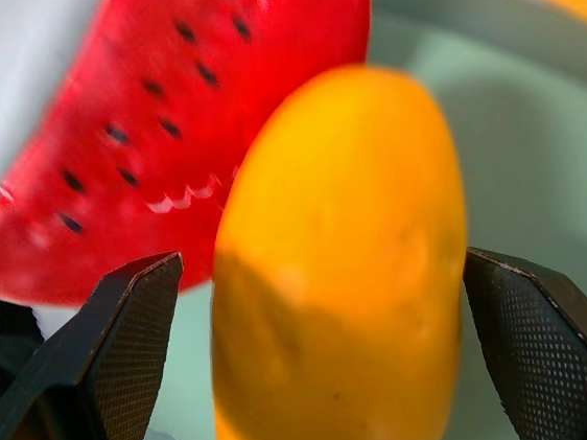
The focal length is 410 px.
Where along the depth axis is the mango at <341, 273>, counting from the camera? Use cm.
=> 7.1 centimetres
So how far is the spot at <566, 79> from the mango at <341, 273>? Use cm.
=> 8.7 centimetres
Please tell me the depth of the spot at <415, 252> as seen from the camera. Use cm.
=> 7.2 centimetres
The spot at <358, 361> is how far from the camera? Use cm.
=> 7.0 centimetres
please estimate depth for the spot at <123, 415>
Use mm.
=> 66 millimetres
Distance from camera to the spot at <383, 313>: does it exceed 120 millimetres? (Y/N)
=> N
